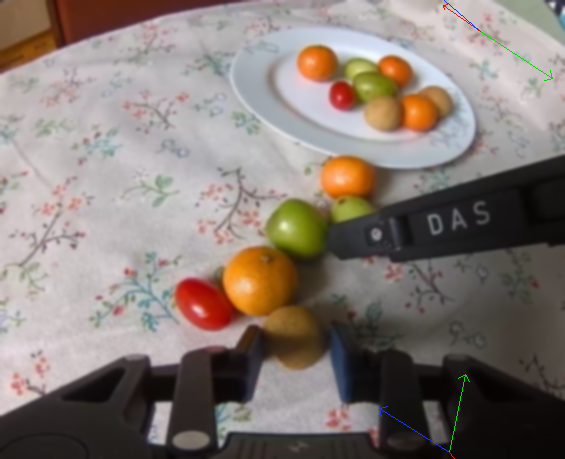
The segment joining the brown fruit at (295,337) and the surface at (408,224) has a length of 7.2 cm.
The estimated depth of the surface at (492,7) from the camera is 29.7 cm.
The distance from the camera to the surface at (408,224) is 10.7 cm.
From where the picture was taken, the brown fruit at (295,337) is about 15.0 cm away.
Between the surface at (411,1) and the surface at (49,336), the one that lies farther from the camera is the surface at (411,1).
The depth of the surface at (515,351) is 16.8 cm.
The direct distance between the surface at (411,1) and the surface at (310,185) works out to 35.4 cm.
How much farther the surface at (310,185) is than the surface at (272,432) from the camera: 8.5 cm.
